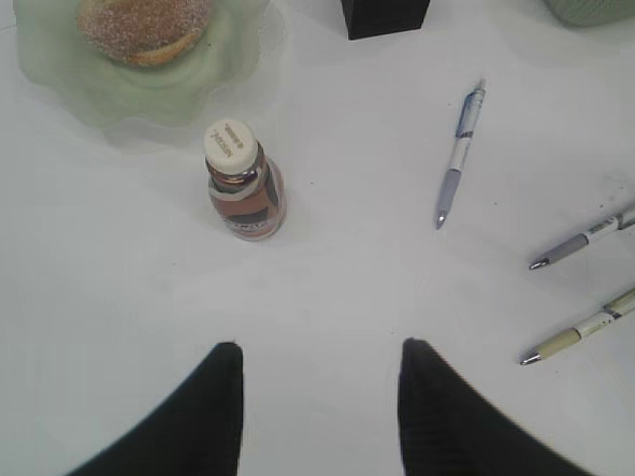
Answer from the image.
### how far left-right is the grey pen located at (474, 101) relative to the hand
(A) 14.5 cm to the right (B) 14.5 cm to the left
A

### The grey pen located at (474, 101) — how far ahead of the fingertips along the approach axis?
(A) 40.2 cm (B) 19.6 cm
A

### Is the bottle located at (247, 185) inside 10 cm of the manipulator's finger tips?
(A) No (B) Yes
A

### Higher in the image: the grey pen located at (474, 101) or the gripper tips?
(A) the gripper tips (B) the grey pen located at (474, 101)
B

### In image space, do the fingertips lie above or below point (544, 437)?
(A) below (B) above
B

